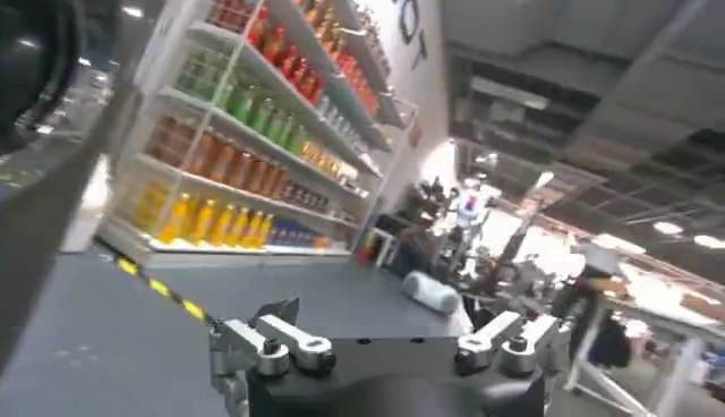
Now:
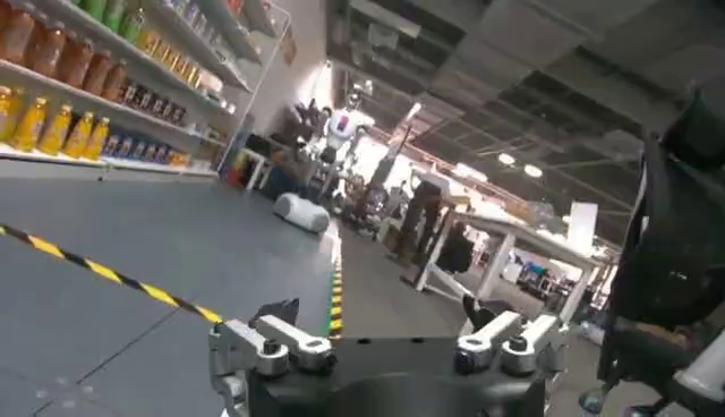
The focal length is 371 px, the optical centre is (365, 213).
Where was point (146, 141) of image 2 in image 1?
[297, 229]
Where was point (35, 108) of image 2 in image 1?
[226, 212]
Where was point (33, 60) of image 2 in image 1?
[228, 177]
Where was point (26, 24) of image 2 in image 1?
[228, 153]
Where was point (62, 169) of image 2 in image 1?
[237, 258]
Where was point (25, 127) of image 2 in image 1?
[218, 227]
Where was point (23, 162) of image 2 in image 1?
[213, 255]
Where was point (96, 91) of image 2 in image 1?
[265, 193]
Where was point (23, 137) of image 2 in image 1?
[216, 235]
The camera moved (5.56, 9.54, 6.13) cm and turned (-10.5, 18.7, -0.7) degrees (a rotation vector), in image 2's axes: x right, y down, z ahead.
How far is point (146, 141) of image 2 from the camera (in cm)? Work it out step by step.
In image 1: (297, 229)
Lens distortion: small
With the camera's turn undone = (297, 229) rotated by (10.5, -18.7, 0.7) degrees = (157, 156)
Parallax in y = 156 - 141 = 15 px
Pixels from centre = 156 - 213 = -57 px
Depth = (focal length * move down - pixels from centre * move ahead) / parallax = (371 * 9.54 - (-57) * 6.13) / 15 = (3539.34 - (-349.41)) / 15 = 3888.75 / 15 = 259.2 cm
